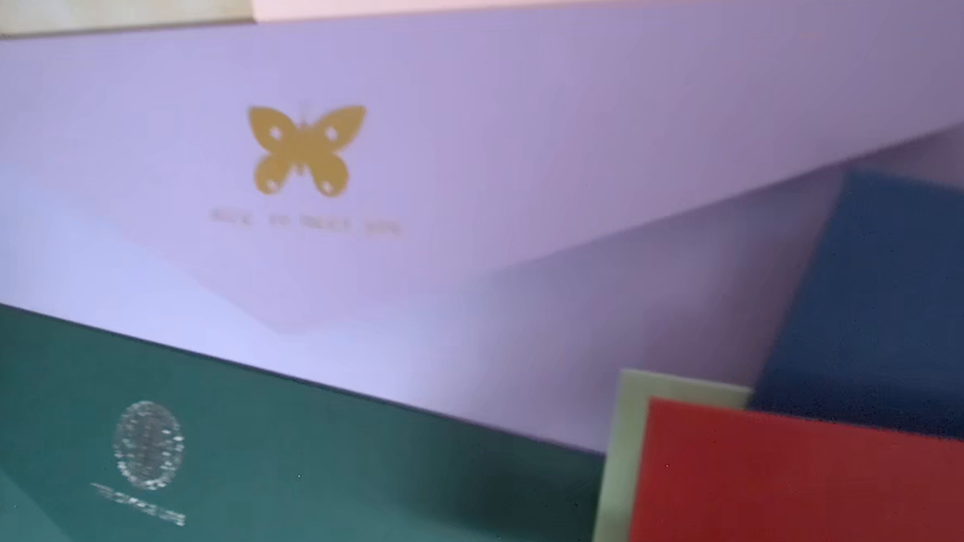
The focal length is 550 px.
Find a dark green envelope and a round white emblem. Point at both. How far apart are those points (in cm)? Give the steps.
Dark green envelope: at (387, 526), depth ≈ 13.4 cm
Round white emblem: at (148, 438), depth ≈ 15.2 cm
Offset across the image ≈ 7.0 cm
Depth offset = 15.2 − 13.4 = 1.8 cm
Total distance = √(offset across the image² + depth offset²) = √(7.0² + 1.8²) = 7.2 cm
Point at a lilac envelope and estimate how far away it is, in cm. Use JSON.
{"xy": [550, 217], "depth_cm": 10.4}
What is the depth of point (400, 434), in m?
0.126
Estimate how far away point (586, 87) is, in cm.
9.7
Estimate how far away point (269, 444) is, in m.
0.139
